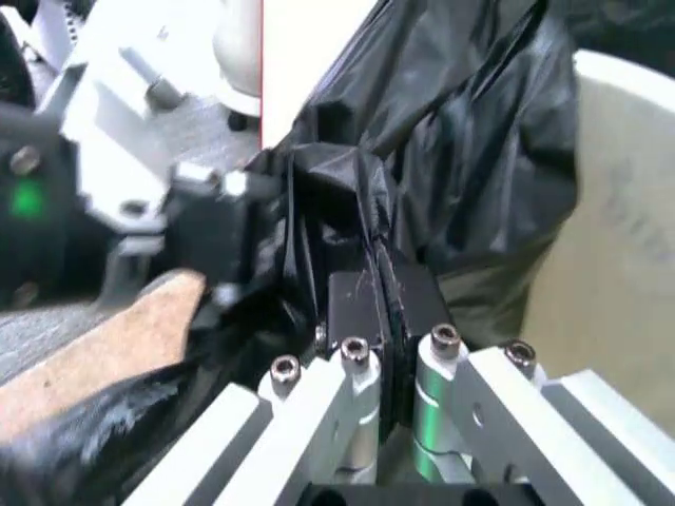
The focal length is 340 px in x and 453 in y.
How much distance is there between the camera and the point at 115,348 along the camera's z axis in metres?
0.56

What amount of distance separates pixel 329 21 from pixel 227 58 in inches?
23.72

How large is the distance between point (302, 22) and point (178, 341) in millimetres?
460

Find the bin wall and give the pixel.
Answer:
[622,212]

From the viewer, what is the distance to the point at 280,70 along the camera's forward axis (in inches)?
25.65

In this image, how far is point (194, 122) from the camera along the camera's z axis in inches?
44.20

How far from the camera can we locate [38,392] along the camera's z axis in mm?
495

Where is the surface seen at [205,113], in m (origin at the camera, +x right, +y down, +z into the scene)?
(-0.442, -0.364, 1.180)

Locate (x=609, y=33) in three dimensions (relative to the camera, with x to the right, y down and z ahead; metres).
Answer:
(0.249, -0.149, 0.306)

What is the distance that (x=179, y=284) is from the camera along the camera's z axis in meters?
0.66

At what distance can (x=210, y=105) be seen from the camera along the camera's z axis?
121.7cm

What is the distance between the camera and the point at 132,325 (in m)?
0.59

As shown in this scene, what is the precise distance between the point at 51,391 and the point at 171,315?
184 millimetres

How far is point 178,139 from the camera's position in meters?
1.03
